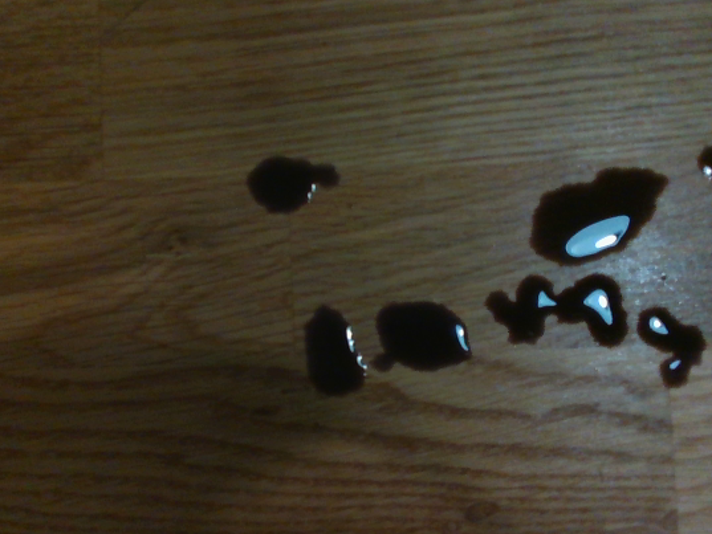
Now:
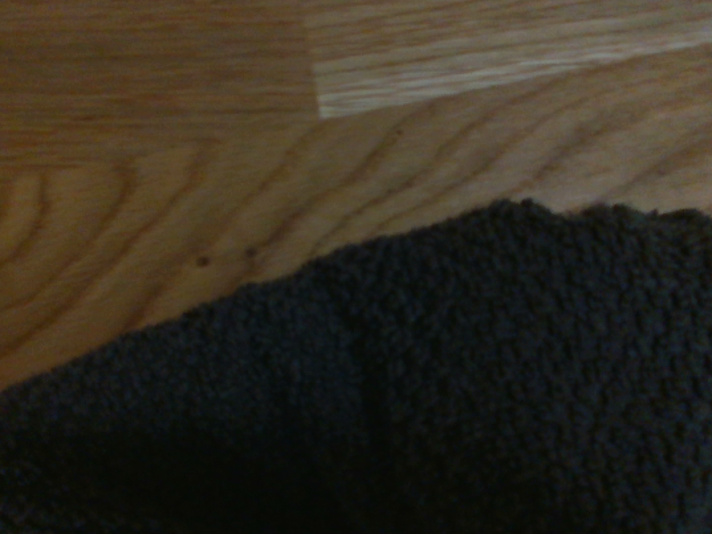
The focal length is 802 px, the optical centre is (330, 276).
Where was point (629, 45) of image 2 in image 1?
out of view
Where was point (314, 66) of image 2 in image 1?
out of view
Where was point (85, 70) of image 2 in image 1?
out of view
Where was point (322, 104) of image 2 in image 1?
out of view
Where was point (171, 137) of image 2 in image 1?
out of view
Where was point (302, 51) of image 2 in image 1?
out of view
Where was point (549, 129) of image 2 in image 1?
out of view
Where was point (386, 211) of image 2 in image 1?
out of view
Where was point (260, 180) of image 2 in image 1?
out of view
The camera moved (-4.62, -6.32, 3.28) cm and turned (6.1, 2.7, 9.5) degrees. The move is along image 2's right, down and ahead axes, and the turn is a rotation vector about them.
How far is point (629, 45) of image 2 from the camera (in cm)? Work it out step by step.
Match in image 1: out of view, so can't triangulate
Depth by eye ≈ 20.7 cm
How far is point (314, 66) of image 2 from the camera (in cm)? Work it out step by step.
Match in image 1: out of view, so can't triangulate
Depth by eye ≈ 20.3 cm
